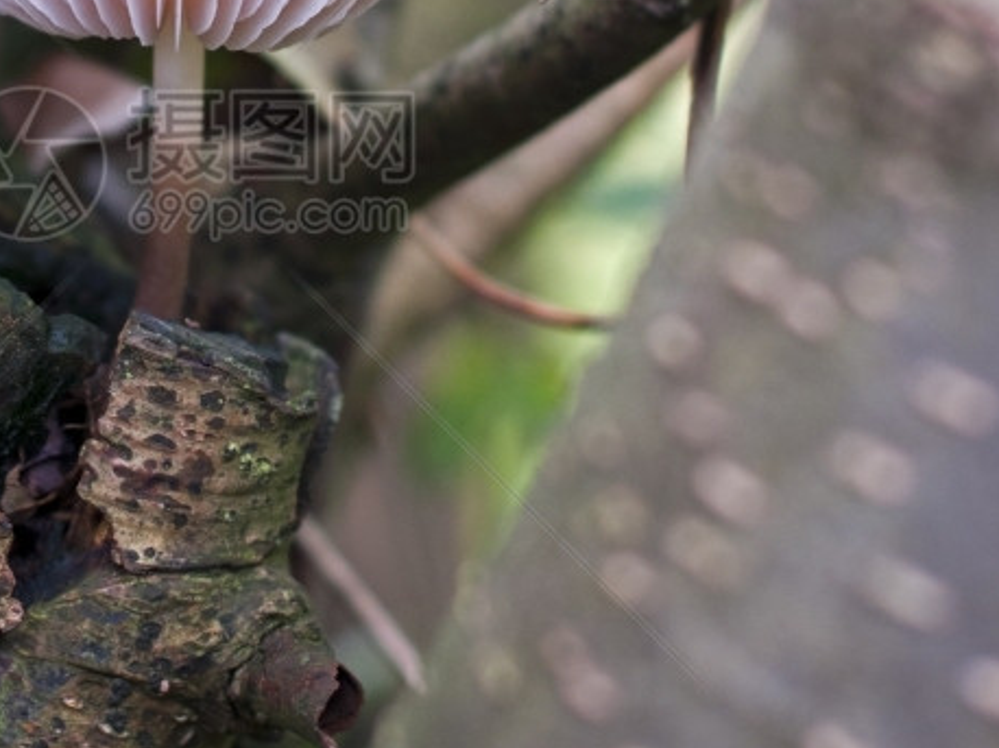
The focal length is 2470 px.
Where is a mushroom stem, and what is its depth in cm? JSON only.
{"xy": [173, 173], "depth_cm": 20.0}
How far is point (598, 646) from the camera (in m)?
0.131
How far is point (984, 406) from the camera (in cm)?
12.5
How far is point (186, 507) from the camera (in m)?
0.175
